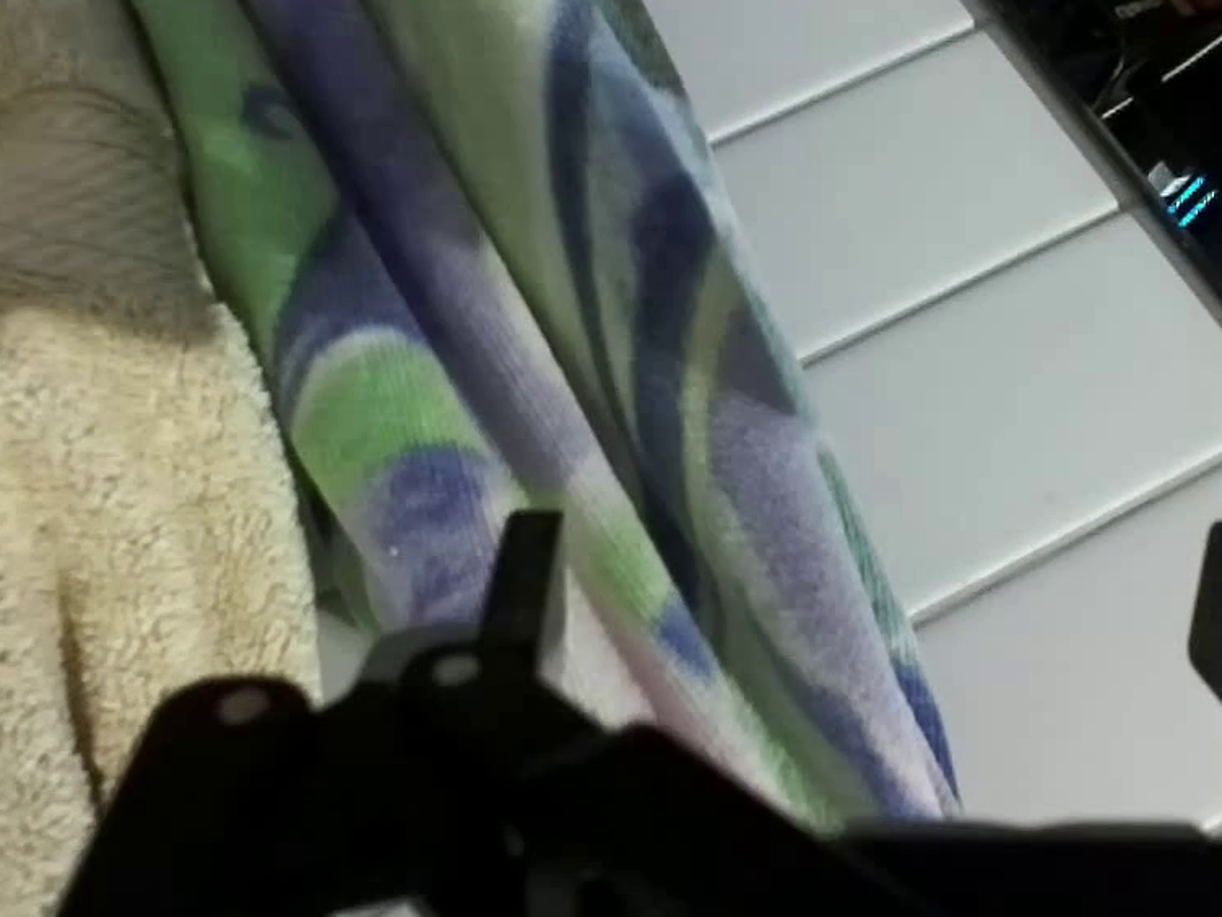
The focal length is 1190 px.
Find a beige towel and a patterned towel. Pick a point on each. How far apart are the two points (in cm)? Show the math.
Beige towel: pixel (49, 503), depth ≈ 20.4 cm
Patterned towel: pixel (667, 340), depth ≈ 20.2 cm
Difference across the image ≈ 10.9 cm
Depth difference = 20.4 − 20.2 = 0.2 cm
Distance = √(difference across the image² + depth difference²) = √(10.9² + 0.2²) = 10.9 cm
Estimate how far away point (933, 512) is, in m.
0.31
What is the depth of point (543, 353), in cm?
21.5
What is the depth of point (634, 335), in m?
0.20
